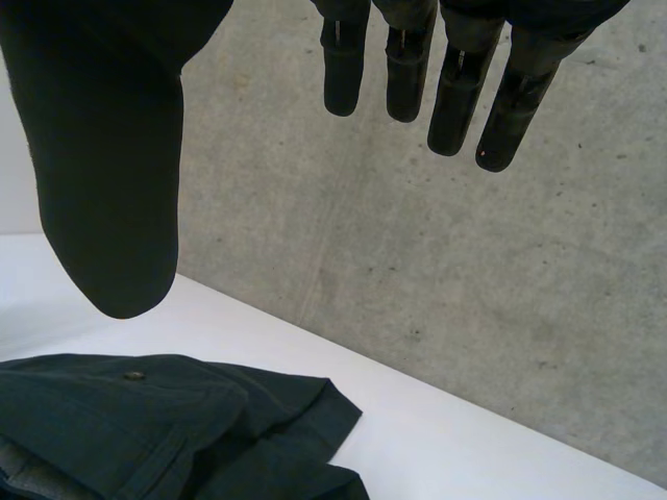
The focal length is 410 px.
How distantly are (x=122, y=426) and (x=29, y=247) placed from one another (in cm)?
65.6

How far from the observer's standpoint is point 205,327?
2.181ft

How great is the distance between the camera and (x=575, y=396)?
64.5cm

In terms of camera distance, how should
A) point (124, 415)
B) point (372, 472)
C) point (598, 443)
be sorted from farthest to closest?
point (598, 443) > point (372, 472) > point (124, 415)

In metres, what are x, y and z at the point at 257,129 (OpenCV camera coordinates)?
(-0.137, -0.224, 0.784)

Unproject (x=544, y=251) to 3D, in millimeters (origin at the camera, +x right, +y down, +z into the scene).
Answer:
(339, 8, 644)

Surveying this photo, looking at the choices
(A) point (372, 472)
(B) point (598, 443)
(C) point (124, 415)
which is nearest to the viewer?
(C) point (124, 415)

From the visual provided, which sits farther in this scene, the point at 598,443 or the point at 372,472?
the point at 598,443

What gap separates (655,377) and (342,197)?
561mm

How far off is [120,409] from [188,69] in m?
0.733

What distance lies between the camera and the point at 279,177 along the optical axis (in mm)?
778

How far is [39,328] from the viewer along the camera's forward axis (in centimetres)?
52.4

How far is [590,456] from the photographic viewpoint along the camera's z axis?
25.18 inches

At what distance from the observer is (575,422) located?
648 millimetres

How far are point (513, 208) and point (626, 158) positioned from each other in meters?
0.170

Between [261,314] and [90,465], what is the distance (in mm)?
550

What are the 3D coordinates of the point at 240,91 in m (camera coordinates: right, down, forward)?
(-0.173, -0.300, 0.790)

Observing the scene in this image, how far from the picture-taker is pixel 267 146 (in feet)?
2.561

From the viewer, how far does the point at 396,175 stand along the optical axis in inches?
27.90

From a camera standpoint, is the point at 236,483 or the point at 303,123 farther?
the point at 303,123

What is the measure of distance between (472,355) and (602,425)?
8.55 inches

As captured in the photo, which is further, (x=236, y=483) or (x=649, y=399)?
(x=649, y=399)

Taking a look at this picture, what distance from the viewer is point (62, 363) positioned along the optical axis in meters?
0.356
